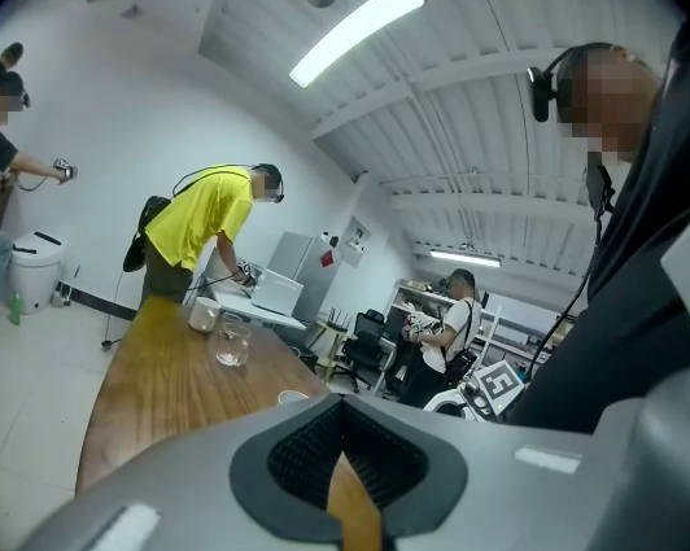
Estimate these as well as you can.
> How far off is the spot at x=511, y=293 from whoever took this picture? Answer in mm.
2978 mm
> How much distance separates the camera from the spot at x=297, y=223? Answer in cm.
229.1 cm
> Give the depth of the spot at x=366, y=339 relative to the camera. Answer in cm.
277.7 cm
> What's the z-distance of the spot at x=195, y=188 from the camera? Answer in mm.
769 mm
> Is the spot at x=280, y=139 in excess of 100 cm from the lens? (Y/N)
Y
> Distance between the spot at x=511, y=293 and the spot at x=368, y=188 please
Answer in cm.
312.0 cm
